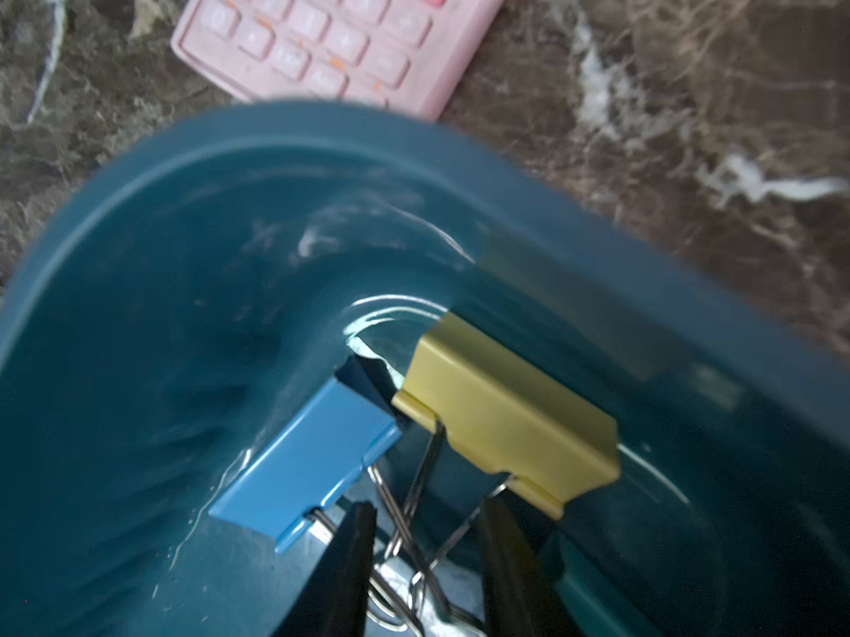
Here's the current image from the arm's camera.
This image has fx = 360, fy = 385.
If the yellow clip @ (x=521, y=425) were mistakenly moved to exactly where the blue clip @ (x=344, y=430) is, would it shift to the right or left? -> Left
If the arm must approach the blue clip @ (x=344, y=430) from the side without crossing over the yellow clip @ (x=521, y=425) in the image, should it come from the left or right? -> Left
